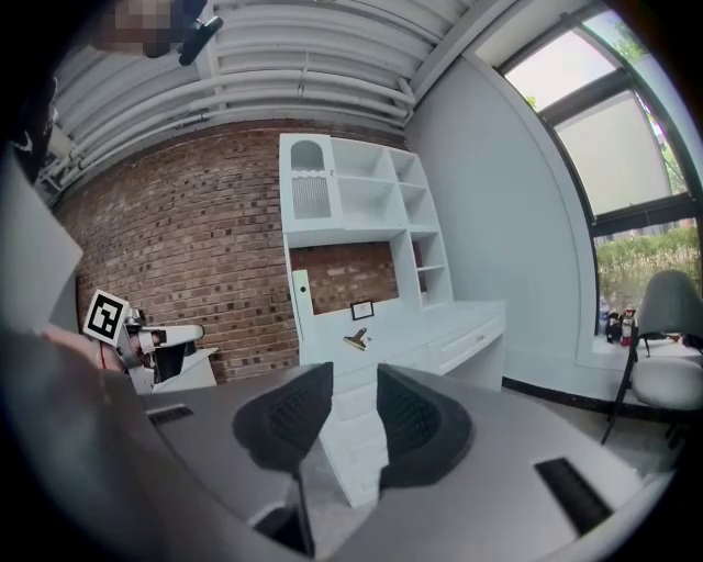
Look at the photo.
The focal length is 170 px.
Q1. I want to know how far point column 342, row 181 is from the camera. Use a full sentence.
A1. The picture puts point column 342, row 181 at a depth of 88.8 cm.

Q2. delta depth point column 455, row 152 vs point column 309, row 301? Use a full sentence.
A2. Along the optical axis, point column 455, row 152 is offset behind point column 309, row 301 by 31.4 cm.

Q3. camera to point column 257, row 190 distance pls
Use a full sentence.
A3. The camera sees point column 257, row 190 at a depth of 96.7 cm.

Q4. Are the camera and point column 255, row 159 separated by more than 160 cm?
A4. no

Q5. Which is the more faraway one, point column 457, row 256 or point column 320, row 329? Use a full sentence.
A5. Seen from the camera, of point column 457, row 256 and point column 320, row 329 the further one is point column 457, row 256.

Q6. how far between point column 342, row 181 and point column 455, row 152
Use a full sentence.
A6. Going straight from point column 342, row 181 to point column 455, row 152 covers 103.4 cm.

